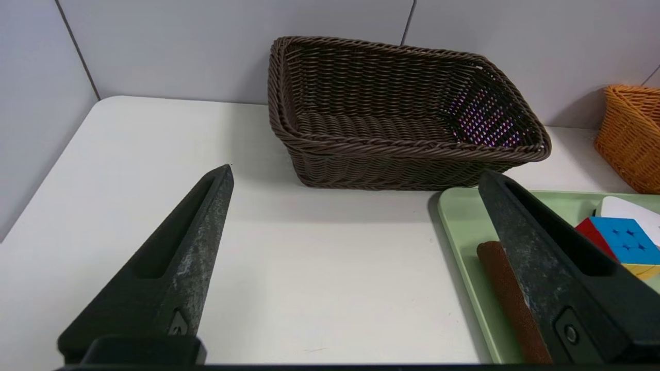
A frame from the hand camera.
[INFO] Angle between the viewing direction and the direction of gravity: 43°
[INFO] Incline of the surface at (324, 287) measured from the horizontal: 0°
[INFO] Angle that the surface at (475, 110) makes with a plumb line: 13°
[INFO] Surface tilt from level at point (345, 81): 84°
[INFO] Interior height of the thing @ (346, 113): 9 centimeters
